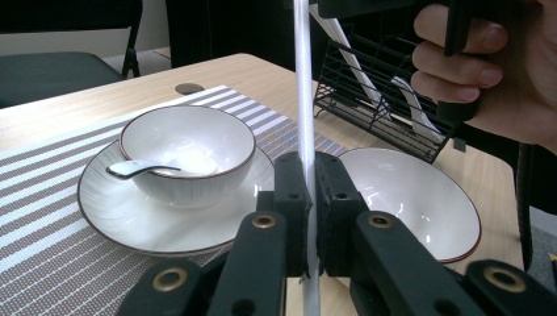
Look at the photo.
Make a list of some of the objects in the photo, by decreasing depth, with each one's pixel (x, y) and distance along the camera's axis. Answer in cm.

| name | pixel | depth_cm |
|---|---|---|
| black chair | [24, 78] | 83.6 |
| white spoon | [422, 124] | 38.9 |
| white bowl | [214, 149] | 30.0 |
| white spoon | [196, 166] | 27.7 |
| white plate | [117, 210] | 25.7 |
| white plate | [442, 216] | 23.4 |
| striped placemat | [53, 262] | 21.8 |

